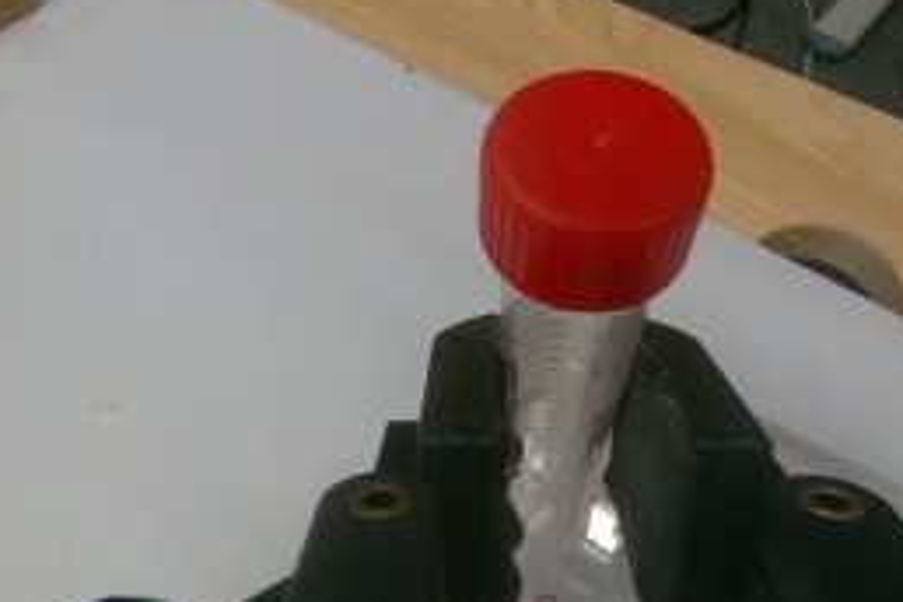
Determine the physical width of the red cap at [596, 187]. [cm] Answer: 1.6 centimeters
